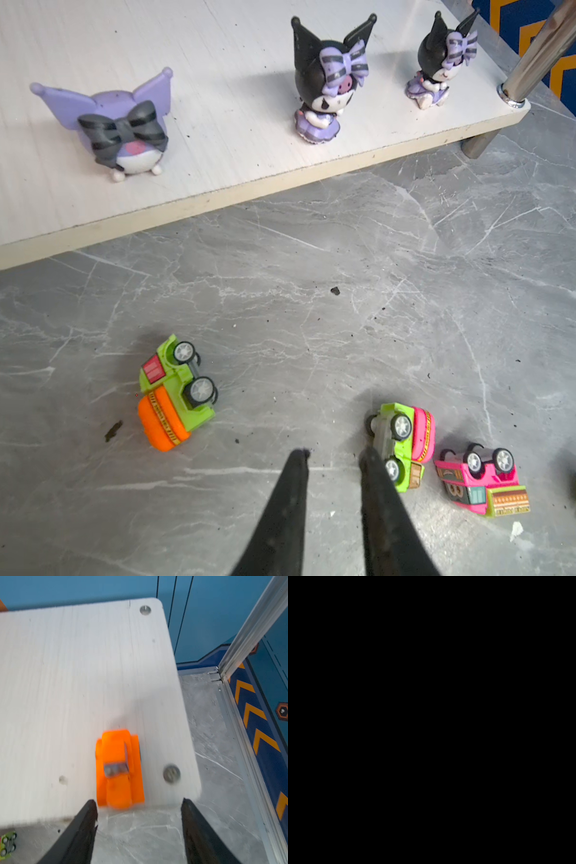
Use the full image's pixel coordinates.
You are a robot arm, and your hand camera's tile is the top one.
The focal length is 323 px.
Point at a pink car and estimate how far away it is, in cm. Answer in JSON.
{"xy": [481, 479], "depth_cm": 19.4}
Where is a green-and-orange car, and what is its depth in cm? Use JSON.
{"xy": [177, 394], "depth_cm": 17.1}
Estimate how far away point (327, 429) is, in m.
0.21
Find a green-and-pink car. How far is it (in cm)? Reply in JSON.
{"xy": [404, 444], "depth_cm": 19.1}
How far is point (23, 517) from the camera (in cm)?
15.4
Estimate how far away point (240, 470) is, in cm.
18.6
